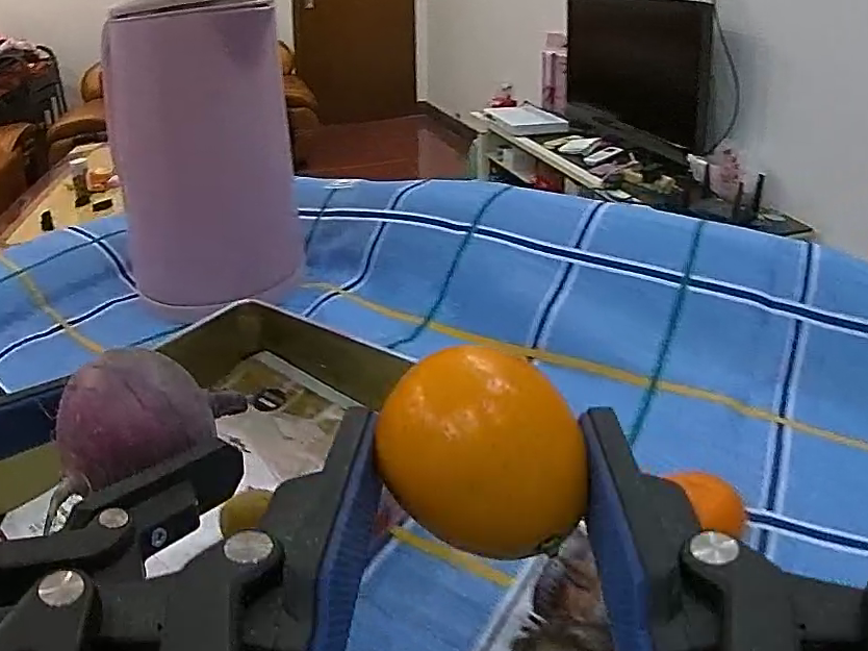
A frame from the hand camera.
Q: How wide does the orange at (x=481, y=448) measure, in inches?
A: Maybe 1.6 inches.
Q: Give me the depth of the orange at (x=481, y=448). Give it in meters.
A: That's 0.099 meters.
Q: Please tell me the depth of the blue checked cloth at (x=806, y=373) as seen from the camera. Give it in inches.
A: It's 13.4 inches away.
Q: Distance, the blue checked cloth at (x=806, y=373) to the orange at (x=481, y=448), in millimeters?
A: That's roughly 314 millimeters.
